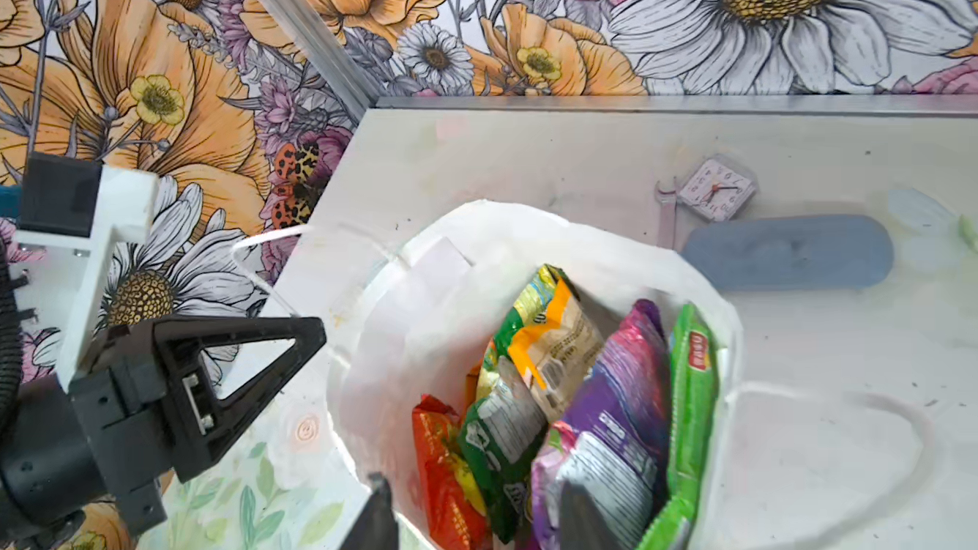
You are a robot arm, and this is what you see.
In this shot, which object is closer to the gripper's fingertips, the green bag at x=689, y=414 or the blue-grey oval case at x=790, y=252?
The green bag
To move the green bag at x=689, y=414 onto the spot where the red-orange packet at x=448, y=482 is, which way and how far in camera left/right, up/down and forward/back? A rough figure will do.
Left 12 cm, down 5 cm, forward 4 cm
